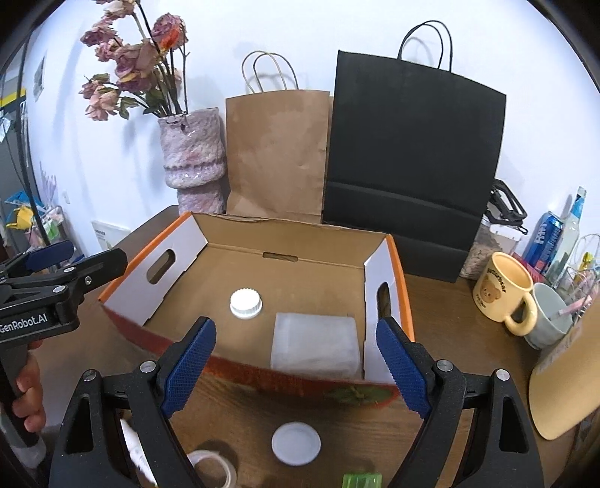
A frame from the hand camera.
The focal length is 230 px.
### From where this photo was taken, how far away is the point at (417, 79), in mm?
Its depth is about 201 millimeters.

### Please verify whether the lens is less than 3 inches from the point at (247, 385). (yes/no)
No.

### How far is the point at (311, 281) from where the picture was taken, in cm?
Around 33.1 centimeters.

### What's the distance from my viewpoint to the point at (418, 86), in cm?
Somewhere near 20.6 centimeters.

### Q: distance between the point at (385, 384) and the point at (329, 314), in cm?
About 14.4 centimeters apart.

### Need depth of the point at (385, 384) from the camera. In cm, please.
14.1 centimeters.

